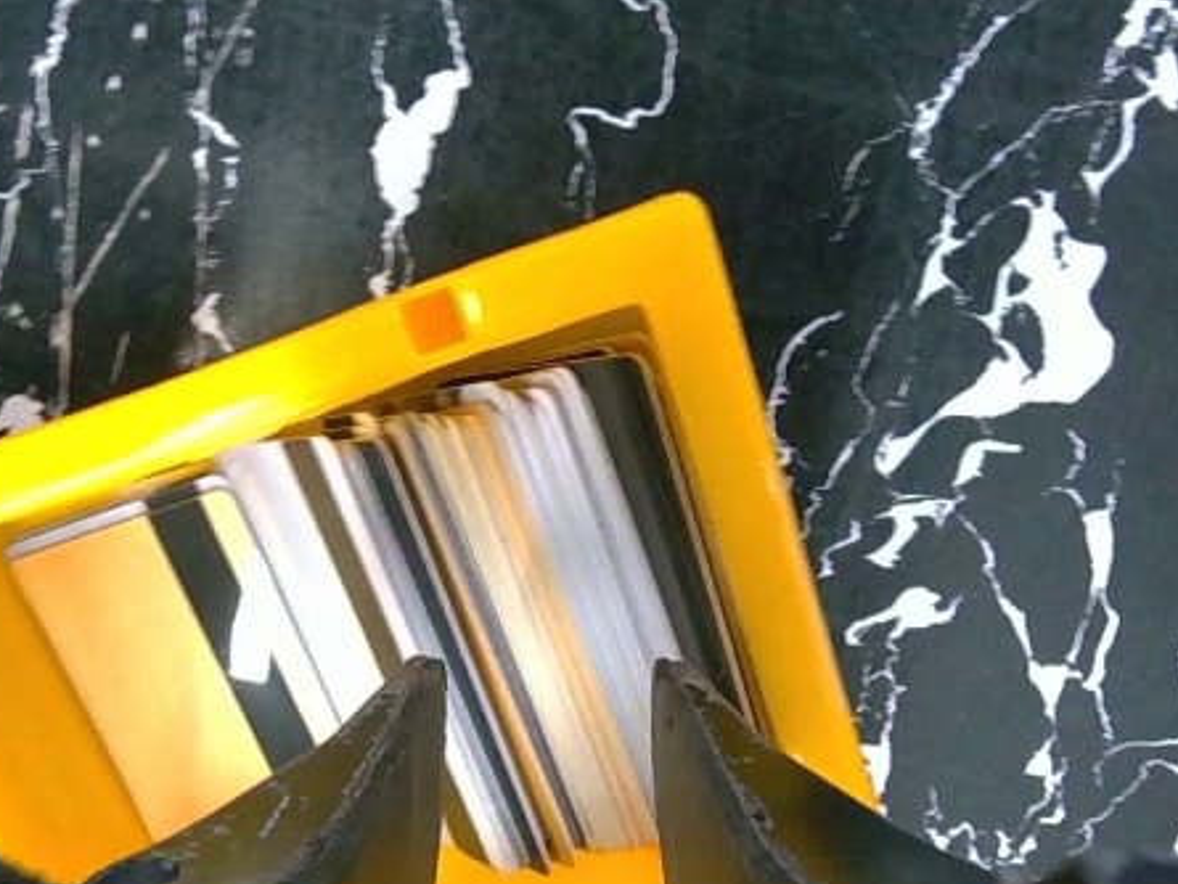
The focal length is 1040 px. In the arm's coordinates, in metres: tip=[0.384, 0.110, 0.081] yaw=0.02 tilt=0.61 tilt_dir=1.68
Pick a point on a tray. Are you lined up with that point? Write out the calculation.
Tray: pixel (581, 265)
Spot straight below the gripper: (563, 626)
Error right in the picture ≈ 0.005 m
Error up in the picture ≈ 0.059 m
Picture right, in the arm's axes = (cos(yaw), sin(yaw)) = (cos(0.02), sin(0.02)) = (1.000, 0.020)
Picture up, in the arm's axes = (-sin(yaw), cos(yaw)) = (-0.020, 1.000)
Move = error right × picture right + error up × picture up = 0.005 × (1.000, 0.020) + 0.059 × (-0.020, 1.000) = (0.004, 0.059) m
Goal = tip + move = (0.384, 0.110) + (0.004, 0.059) = (0.388, 0.169) m
Distance to move = √(0.004² + 0.059²) = 0.059 m
Lined up (within 0.02 m)? 0.059 ≥ 0.02, so no
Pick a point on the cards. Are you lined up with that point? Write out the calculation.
Cards: pixel (501, 570)
Spot straight below the gripper: (563, 626)
Error right in the picture ≈ -0.010 m
Error up in the picture ≈ 0.010 m
Picture right, in the arm's axes = (cos(yaw), sin(yaw)) = (cos(0.02), sin(0.02)) = (1.000, 0.020)
Picture up, in the arm's axes = (-sin(yaw), cos(yaw)) = (-0.020, 1.000)
Move = error right × picture right + error up × picture up = -0.010 × (1.000, 0.020) + 0.010 × (-0.020, 1.000) = (-0.010, 0.010) m
Goal = tip + move = (0.384, 0.110) + (-0.010, 0.010) = (0.374, 0.120) m
Distance to move = √((-0.010)² + 0.010²) = 0.014 m
Lined up (within 0.02 m)? 0.014 < 0.02, so yes
